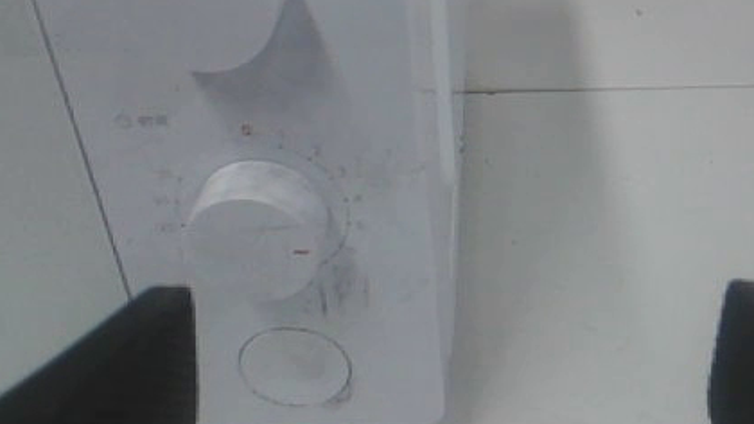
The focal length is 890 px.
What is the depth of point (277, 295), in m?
0.248
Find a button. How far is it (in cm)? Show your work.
Position in the image: (295, 367)
Edges: (239, 366), (349, 366)
Apparent size = 349 - 239 = 110 px
Physical size ≈ 3.5 cm
Distance from the camera = focal length * physical size / apparent size = 890 * 3.5 / 110 = 28.3 cm
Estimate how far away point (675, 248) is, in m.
0.405
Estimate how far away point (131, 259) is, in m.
0.266
